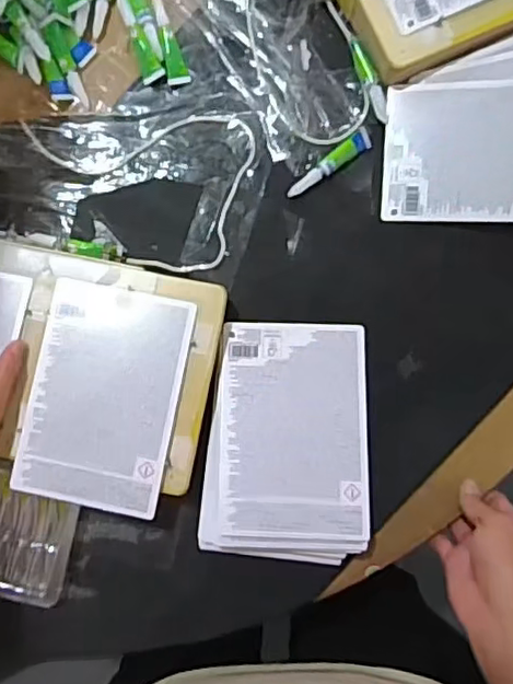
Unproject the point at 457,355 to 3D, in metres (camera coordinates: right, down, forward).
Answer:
(0.163, 0.010, 0.556)

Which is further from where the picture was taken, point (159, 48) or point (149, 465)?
point (159, 48)

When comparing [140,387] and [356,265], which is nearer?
[140,387]

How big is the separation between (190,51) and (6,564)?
464mm

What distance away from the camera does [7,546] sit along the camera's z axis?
52.8 centimetres

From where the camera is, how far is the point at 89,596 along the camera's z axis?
0.54 meters

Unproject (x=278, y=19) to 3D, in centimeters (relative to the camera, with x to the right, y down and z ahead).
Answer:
(1.8, -28.4, 57.8)

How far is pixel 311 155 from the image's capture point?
1.850 feet

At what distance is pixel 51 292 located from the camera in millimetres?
511

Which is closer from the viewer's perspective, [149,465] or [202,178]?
[149,465]

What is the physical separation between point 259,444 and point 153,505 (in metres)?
0.10

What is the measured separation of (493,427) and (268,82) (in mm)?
347

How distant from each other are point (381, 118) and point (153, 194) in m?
0.20

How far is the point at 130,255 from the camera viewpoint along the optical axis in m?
0.56

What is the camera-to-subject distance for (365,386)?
533 mm

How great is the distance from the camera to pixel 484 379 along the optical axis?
0.56 m

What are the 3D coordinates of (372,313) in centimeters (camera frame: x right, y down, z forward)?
(9.5, -2.4, 55.8)

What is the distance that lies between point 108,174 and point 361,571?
1.301 feet

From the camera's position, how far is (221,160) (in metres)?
0.57

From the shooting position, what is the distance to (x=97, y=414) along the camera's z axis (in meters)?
0.51

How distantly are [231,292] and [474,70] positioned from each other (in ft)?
0.89
